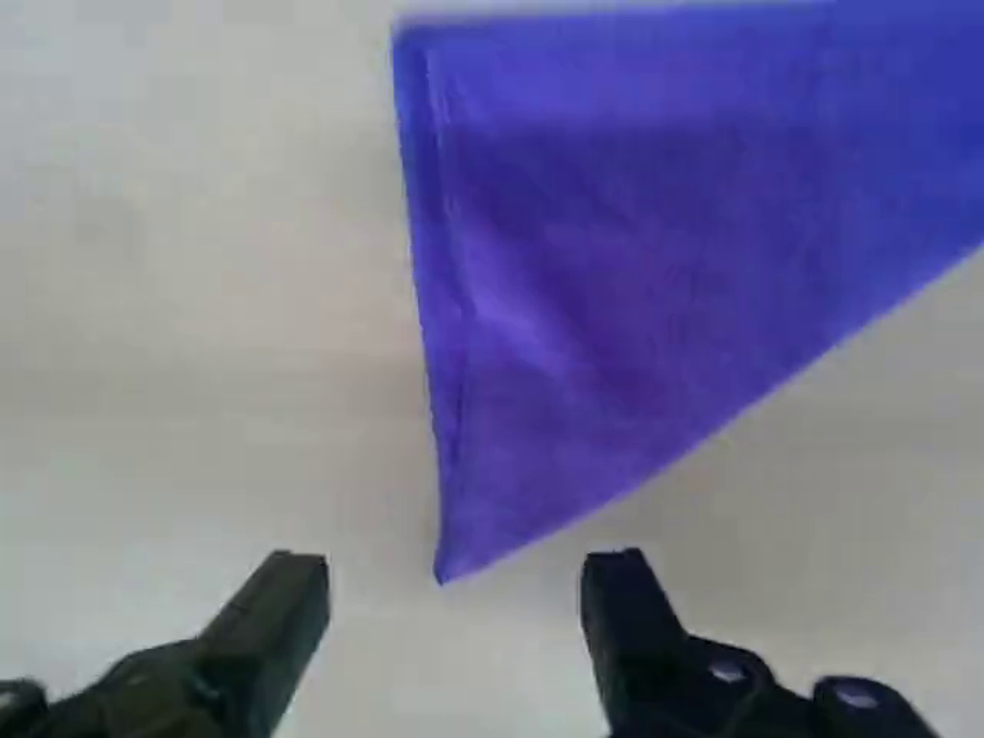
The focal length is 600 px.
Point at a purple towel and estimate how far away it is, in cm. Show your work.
Position in the image: (668, 203)
Opposite edges: (420, 302), (948, 267)
Span in the image = √((948 - 420)² + (302 - 267)²) = 529 px
Physical span ≈ 20.7 cm
Distance = focal length × physical span / span in the image = 600 × 20.7 / 529 = 23.5 cm
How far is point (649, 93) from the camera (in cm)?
20.9
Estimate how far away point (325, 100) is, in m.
0.232
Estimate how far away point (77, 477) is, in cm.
35.1
